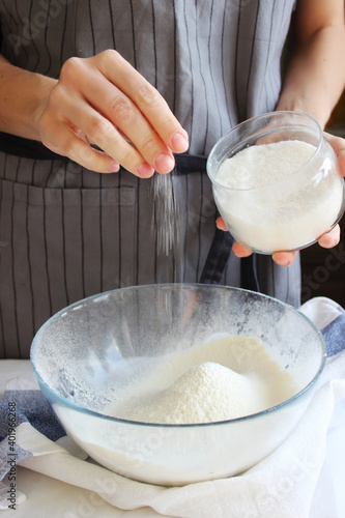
Question: From end to end, how long is the bowl rim at <165, 424>?
A. 0.224 m
B. 0.115 m
C. 0.844 m
D. 0.435 m
Answer: A.

Question: 0.2 m of clearance, enough for the glass cup?
A. Yes
B. No
Answer: A.

Question: How far does the camera sit from the flour mound?
A. 0.360 m
B. 0.734 m
Answer: B.

Question: Checking: how far is the glass cup from my camera right now?
A. 0.725 m
B. 1.529 m
Answer: A.

